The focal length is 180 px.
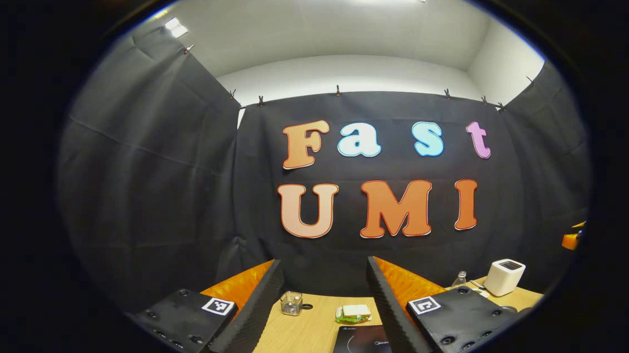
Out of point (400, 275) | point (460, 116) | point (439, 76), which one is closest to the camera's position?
point (400, 275)

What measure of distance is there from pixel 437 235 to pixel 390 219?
273mm

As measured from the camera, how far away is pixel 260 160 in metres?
0.998

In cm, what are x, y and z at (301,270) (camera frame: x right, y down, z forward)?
(-7.0, 55.8, 81.2)

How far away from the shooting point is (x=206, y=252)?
59.6 centimetres

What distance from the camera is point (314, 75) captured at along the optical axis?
181.4 cm

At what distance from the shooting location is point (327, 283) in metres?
0.761

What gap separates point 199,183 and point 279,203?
429 millimetres

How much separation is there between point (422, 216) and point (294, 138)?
2.712ft

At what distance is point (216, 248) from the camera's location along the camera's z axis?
66.0 cm

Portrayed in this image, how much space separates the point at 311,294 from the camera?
0.718 metres

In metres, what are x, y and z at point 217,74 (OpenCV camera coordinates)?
(-1.670, -1.985, 2.238)

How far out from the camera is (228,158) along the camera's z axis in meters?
0.916

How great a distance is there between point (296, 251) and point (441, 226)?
756 mm

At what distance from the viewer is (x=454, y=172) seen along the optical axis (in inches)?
28.87

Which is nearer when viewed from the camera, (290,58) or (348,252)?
(348,252)

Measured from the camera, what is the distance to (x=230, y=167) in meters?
0.927

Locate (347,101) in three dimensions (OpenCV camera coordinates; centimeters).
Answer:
(19.9, -52.5, 99.2)

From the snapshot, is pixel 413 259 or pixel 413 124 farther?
pixel 413 124

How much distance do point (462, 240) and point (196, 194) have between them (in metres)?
1.286

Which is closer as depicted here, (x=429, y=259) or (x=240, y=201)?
(x=429, y=259)

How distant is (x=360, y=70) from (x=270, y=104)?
129.0cm

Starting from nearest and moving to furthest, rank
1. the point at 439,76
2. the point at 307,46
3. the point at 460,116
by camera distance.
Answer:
the point at 460,116 → the point at 439,76 → the point at 307,46
